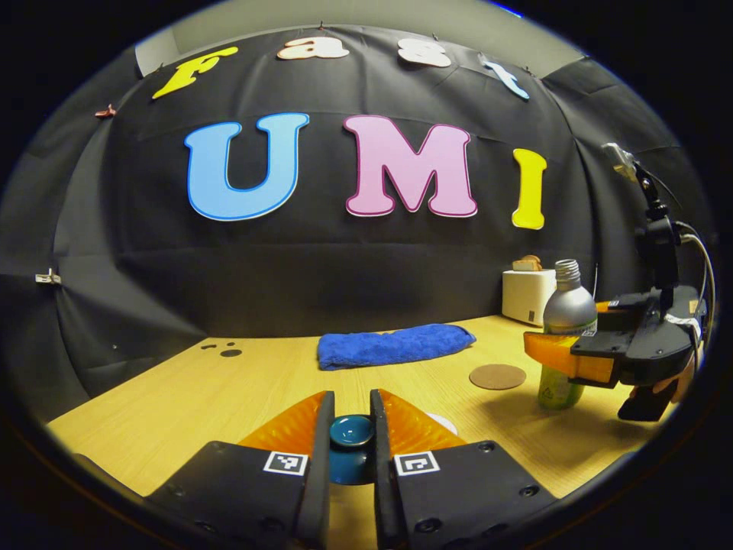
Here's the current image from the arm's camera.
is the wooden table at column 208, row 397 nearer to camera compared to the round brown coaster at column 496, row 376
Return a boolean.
true
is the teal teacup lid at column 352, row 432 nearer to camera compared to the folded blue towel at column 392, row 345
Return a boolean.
true
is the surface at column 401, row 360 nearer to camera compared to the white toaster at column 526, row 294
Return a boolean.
true
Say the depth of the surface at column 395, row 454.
around 6.4 cm
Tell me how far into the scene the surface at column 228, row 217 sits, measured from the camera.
around 49.7 cm
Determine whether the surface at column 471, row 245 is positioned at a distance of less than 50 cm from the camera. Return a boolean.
false
